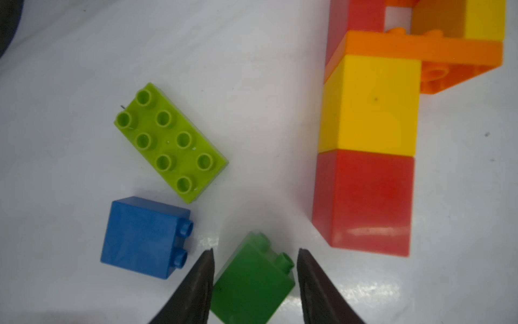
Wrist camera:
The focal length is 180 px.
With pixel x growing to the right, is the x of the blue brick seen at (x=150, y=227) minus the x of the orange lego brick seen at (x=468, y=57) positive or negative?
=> negative
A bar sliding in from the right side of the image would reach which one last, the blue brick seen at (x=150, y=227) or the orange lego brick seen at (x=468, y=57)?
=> the blue brick
